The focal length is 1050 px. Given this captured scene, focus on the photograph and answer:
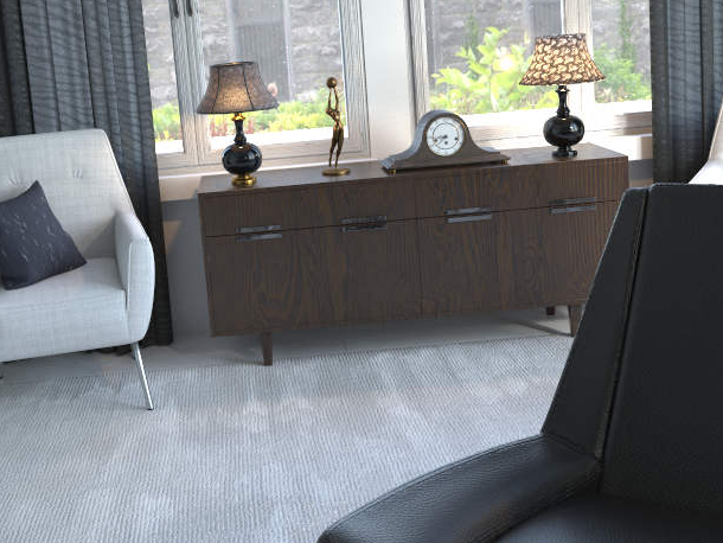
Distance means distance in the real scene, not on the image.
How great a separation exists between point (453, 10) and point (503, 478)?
2455mm

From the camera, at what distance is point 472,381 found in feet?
10.8

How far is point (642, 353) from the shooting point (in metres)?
1.76

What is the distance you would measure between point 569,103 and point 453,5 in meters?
0.56

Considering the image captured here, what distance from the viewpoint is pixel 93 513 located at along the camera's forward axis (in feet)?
8.34

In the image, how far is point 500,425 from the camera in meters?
2.94

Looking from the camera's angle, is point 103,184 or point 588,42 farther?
point 588,42

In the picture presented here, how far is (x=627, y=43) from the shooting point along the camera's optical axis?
12.8ft

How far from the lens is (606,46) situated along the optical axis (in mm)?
3892

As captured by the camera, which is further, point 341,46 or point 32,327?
point 341,46

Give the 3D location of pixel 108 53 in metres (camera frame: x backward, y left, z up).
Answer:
(-3.56, 0.88, 0.76)

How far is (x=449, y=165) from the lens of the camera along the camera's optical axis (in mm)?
3527

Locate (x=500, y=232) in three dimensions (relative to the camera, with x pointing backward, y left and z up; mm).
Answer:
(-3472, -451, 128)

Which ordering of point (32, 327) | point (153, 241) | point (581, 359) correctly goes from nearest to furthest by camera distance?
1. point (581, 359)
2. point (32, 327)
3. point (153, 241)

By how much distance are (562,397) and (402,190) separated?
1668 millimetres

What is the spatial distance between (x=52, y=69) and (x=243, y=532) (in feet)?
6.22

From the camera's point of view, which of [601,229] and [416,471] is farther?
[601,229]

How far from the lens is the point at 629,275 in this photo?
180 centimetres

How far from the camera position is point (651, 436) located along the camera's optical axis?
1.75 metres

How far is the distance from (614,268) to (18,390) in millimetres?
2275

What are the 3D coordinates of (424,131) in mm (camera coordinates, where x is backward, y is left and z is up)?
(-3451, -207, 462)

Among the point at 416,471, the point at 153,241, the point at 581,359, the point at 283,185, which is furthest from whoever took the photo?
the point at 153,241

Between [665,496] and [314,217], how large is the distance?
1.84 metres
